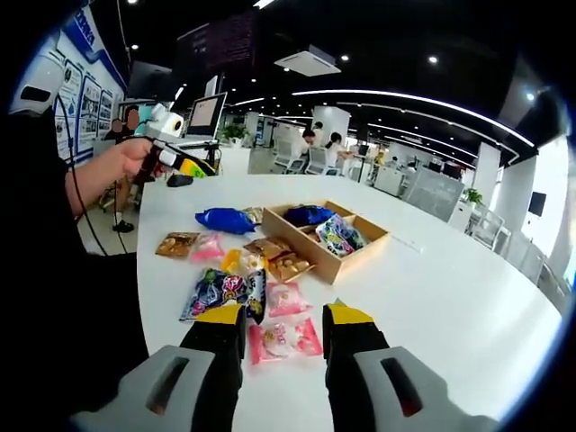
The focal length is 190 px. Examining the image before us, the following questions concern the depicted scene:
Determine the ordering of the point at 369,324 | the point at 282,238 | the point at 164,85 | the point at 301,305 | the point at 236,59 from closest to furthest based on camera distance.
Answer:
the point at 369,324, the point at 301,305, the point at 282,238, the point at 236,59, the point at 164,85

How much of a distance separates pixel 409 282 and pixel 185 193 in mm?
624

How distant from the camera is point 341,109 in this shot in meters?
4.94

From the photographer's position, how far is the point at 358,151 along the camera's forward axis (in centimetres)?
326.6

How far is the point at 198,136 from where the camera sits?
2.748 ft

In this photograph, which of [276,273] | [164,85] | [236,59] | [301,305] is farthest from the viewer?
[164,85]

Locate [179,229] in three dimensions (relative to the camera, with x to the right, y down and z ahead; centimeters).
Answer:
(-20.9, 2.1, 33.6)

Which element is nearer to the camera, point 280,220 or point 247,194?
point 280,220

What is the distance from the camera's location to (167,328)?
153mm

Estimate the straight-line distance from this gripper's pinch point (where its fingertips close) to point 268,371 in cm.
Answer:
9.3

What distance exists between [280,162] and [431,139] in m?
4.82

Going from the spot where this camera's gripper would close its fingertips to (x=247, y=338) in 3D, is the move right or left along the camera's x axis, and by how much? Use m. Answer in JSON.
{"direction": "left", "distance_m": 0.051}

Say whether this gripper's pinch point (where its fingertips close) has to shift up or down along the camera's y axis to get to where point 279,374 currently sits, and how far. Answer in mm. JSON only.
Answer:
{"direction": "down", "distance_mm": 91}

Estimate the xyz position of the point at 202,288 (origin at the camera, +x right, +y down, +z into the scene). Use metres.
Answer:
(-0.101, 0.085, 0.206)

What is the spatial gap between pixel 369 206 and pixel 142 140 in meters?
0.76

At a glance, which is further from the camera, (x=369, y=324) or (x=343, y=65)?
(x=343, y=65)

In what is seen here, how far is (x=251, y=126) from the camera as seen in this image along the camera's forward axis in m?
5.03

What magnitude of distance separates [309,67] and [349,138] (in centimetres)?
310.0

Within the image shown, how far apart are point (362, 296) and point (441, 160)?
20.484 feet

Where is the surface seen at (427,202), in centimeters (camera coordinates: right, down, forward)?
(97.7, -11.3, 103.0)

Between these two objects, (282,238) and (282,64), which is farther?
(282,64)

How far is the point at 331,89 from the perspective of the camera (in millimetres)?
3783

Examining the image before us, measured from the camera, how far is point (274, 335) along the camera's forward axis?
0.506 feet

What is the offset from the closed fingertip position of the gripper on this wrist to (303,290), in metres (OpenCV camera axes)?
(0.016, 0.044, 0.124)

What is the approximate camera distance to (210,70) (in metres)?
0.66

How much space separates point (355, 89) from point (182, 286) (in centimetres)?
475.4

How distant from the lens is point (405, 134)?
458.6cm
